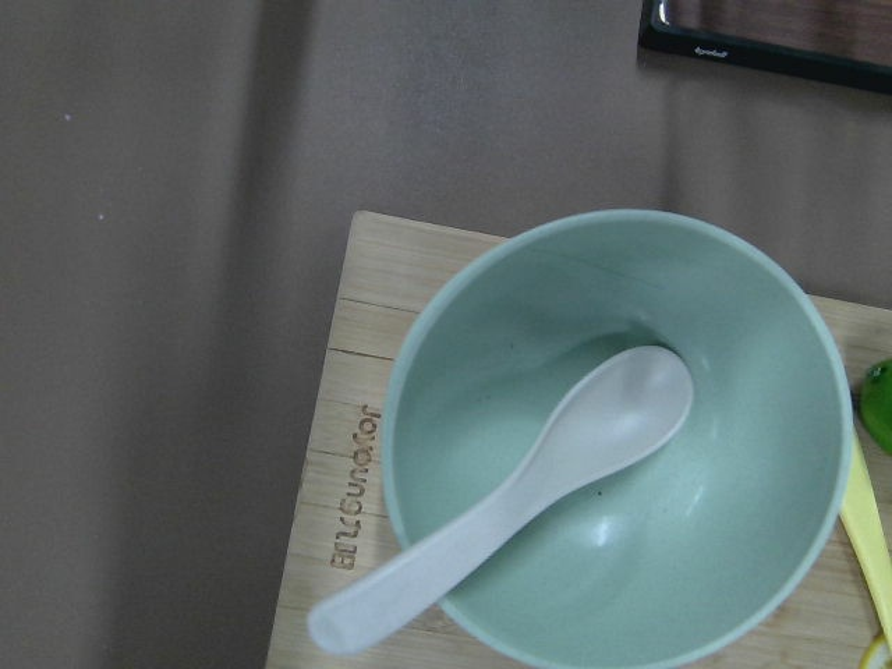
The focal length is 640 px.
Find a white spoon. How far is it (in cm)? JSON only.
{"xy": [630, 404], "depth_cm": 22.2}
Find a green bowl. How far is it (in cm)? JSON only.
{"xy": [664, 558], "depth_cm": 21.9}
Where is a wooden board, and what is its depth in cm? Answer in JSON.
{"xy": [397, 264], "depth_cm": 28.4}
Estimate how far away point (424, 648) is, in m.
0.276
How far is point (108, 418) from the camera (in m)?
0.287
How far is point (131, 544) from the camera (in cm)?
28.3
